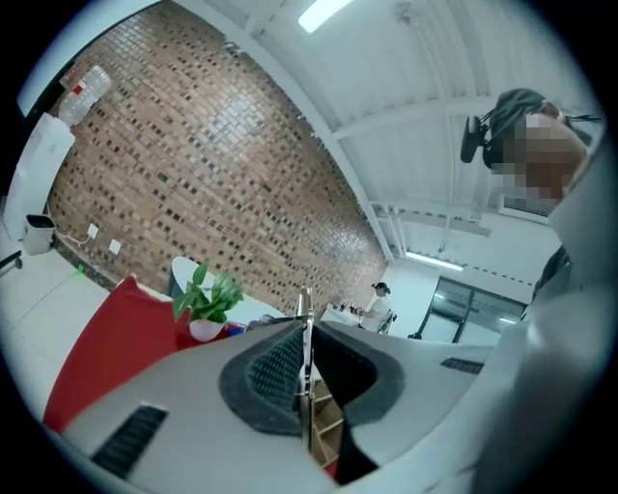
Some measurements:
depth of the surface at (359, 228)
~281.1 centimetres
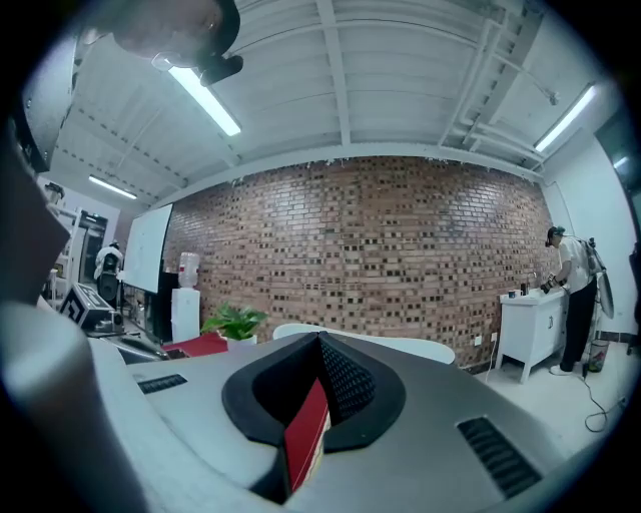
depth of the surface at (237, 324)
~47.7 centimetres
